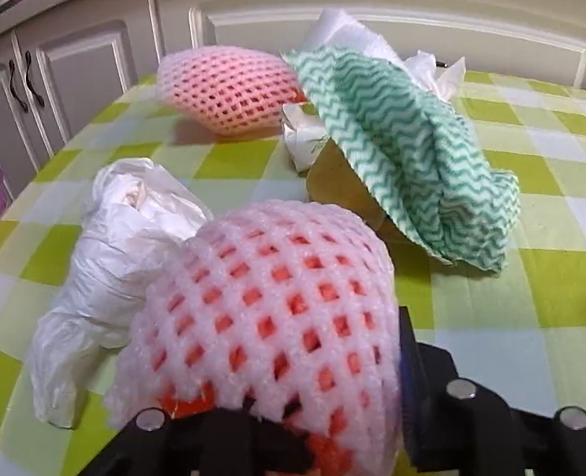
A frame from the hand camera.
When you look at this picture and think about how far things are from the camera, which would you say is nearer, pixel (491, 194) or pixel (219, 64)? It looks like pixel (491, 194) is nearer.
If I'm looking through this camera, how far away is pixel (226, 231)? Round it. Its depth is about 0.11 metres.
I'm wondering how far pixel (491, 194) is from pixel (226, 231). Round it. The distance is about 0.12 metres.
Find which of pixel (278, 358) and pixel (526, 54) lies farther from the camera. The farther one is pixel (526, 54).
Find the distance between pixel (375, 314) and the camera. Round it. Pixel (375, 314) sits about 0.10 metres away.
